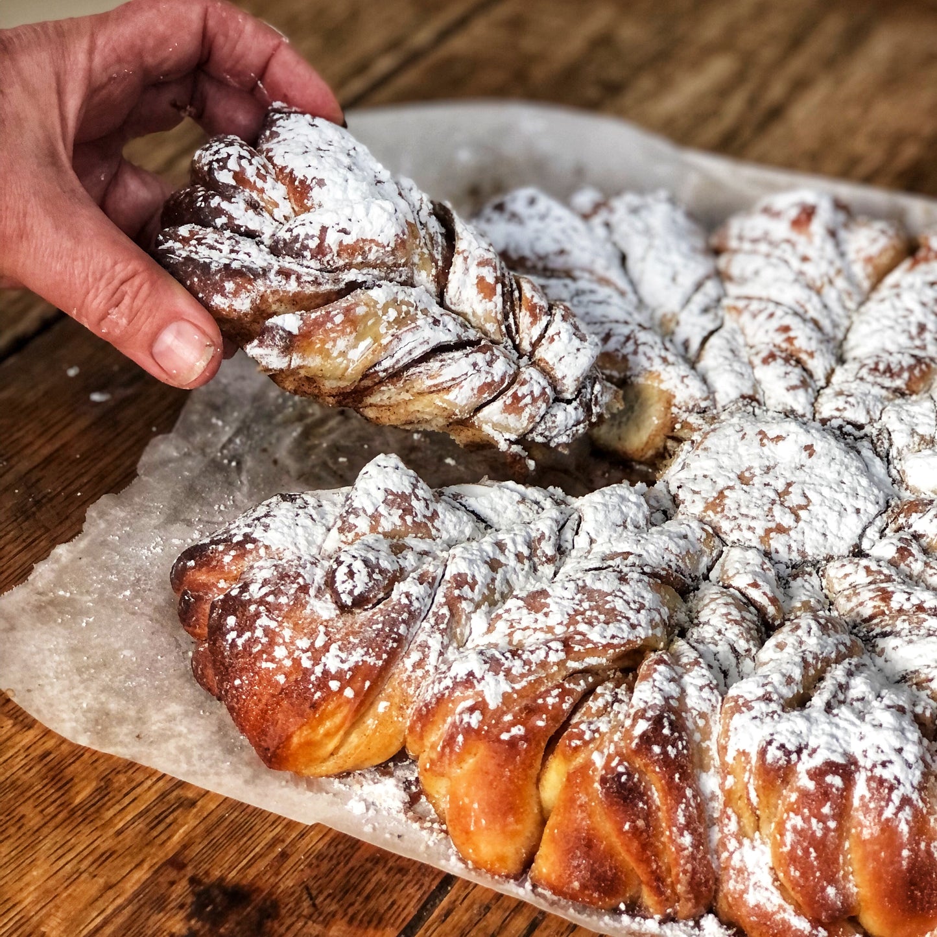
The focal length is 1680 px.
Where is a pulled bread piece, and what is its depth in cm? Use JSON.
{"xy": [373, 294], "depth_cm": 41.1}
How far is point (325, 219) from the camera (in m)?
0.410
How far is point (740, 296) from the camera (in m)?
0.490
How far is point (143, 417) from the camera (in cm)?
49.0
